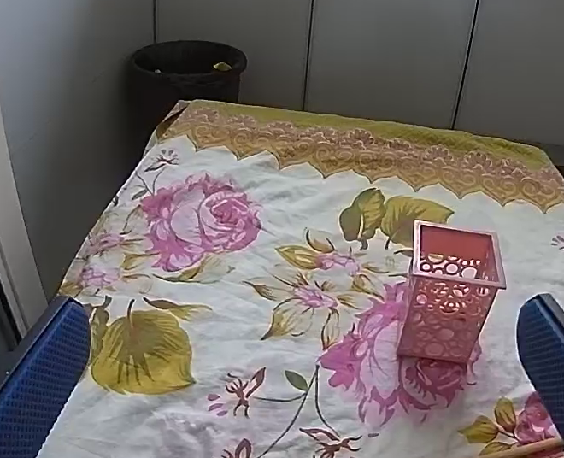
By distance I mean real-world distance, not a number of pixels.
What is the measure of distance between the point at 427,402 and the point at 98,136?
0.83m

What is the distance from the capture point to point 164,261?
21.25 inches

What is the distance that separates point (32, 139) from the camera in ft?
2.46

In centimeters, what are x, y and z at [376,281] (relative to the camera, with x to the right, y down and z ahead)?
(9.7, 5.5, 54.0)

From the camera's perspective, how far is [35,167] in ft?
2.53

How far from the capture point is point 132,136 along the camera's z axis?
118.1 cm

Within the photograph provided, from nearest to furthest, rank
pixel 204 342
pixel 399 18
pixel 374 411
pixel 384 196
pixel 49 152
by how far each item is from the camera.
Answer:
pixel 374 411 < pixel 204 342 < pixel 384 196 < pixel 49 152 < pixel 399 18

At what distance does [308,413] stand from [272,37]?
1.03 metres

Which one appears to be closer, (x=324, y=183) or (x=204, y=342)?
(x=204, y=342)

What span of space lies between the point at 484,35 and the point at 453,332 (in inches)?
38.97

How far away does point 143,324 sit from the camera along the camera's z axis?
46.5cm

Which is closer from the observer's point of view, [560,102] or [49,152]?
[49,152]

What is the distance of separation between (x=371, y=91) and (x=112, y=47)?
2.126 feet

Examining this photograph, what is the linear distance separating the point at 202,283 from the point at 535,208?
0.45 meters

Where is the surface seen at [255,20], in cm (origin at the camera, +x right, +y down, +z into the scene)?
(-6.6, -50.2, 120.6)

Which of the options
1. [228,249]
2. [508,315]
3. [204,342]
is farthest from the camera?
[228,249]

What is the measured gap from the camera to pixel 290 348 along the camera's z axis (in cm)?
46.3

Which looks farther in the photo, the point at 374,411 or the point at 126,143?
the point at 126,143

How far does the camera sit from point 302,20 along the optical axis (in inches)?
47.05

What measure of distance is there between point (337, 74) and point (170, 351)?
0.99 meters

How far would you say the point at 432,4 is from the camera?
113.8cm

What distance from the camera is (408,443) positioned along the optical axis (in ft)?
1.26

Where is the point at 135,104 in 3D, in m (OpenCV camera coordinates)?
(-0.323, -0.265, 1.101)
